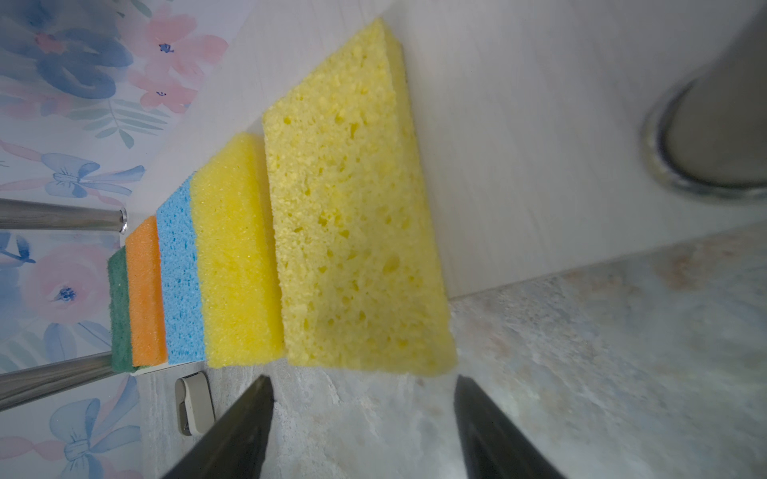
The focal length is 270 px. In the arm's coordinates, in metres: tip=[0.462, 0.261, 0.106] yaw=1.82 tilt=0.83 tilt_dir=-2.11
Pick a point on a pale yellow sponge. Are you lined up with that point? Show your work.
Pale yellow sponge: at (366, 313)
Going straight down, the gripper lands at: (390, 374)
Error right in the image ≈ 0.000 m
Error up in the image ≈ 0.025 m
Image right, in the arm's axes = (cos(yaw), sin(yaw)) = (cos(1.82), sin(1.82)) = (-0.247, 0.969)
Image up, in the arm's axes = (-sin(yaw), cos(yaw)) = (-0.969, -0.247)
Move = error right * image right + error up * image up = 0.000 * (-0.247, 0.969) + 0.025 * (-0.969, -0.247) = (-0.024, -0.006) m
Goal = tip + move = (0.462, 0.261) + (-0.024, -0.006) = (0.438, 0.255) m
Distance to move = sqrt((-0.024)^2 + (-0.006)^2) = 0.025 m
Lined up (within 0.02 m)? 0.025 >= 0.02, so no
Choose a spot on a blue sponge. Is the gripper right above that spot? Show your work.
Blue sponge: at (182, 303)
Going straight down, the gripper lands at: (390, 374)
Error right in the image ≈ -0.164 m
Error up in the image ≈ 0.015 m
Image right, in the arm's axes = (cos(yaw), sin(yaw)) = (cos(1.82), sin(1.82)) = (-0.247, 0.969)
Image up, in the arm's axes = (-sin(yaw), cos(yaw)) = (-0.969, -0.247)
Move = error right * image right + error up * image up = -0.164 * (-0.247, 0.969) + 0.015 * (-0.969, -0.247) = (0.026, -0.163) m
Goal = tip + move = (0.462, 0.261) + (0.026, -0.163) = (0.488, 0.098) m
Distance to move = sqrt(0.026^2 + (-0.163)^2) = 0.165 m
Lined up (within 0.02 m)? 0.165 >= 0.02, so no
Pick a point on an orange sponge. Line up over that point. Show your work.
Orange sponge: at (142, 246)
Going straight down, the gripper lands at: (390, 374)
Error right in the image ≈ -0.238 m
Error up in the image ≈ 0.057 m
Image right, in the arm's axes = (cos(yaw), sin(yaw)) = (cos(1.82), sin(1.82)) = (-0.247, 0.969)
Image up, in the arm's axes = (-sin(yaw), cos(yaw)) = (-0.969, -0.247)
Move = error right * image right + error up * image up = -0.238 * (-0.247, 0.969) + 0.057 * (-0.969, -0.247) = (0.004, -0.245) m
Goal = tip + move = (0.462, 0.261) + (0.004, -0.245) = (0.466, 0.016) m
Distance to move = sqrt(0.004^2 + (-0.245)^2) = 0.245 m
Already lined up (within 0.02 m)? 0.245 >= 0.02, so no
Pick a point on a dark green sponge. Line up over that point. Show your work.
Dark green sponge: at (118, 266)
Going straight down, the gripper lands at: (390, 374)
Error right in the image ≈ -0.312 m
Error up in the image ≈ 0.039 m
Image right, in the arm's axes = (cos(yaw), sin(yaw)) = (cos(1.82), sin(1.82)) = (-0.247, 0.969)
Image up, in the arm's axes = (-sin(yaw), cos(yaw)) = (-0.969, -0.247)
Move = error right * image right + error up * image up = -0.312 * (-0.247, 0.969) + 0.039 * (-0.969, -0.247) = (0.039, -0.312) m
Goal = tip + move = (0.462, 0.261) + (0.039, -0.312) = (0.501, -0.051) m
Distance to move = sqrt(0.039^2 + (-0.312)^2) = 0.314 m
Already lined up (within 0.02 m)? 0.314 >= 0.02, so no
